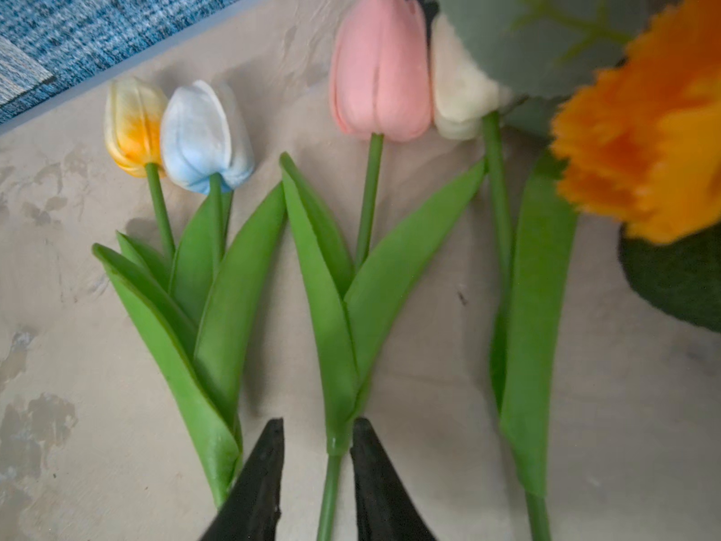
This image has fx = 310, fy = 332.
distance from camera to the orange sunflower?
That's 5.0 centimeters.
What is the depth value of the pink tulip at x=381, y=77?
The camera is 9.7 centimeters from the pink tulip at x=381, y=77.
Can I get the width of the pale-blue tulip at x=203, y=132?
Best guess: 3.4 centimeters.
